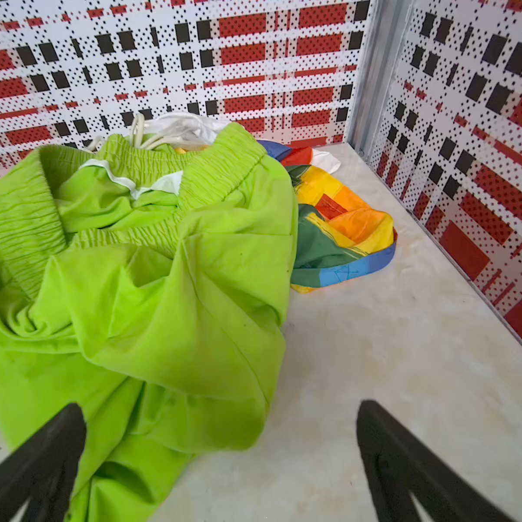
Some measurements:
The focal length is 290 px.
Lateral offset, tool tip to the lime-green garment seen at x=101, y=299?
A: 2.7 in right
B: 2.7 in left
B
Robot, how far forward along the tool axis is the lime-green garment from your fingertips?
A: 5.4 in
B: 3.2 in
B
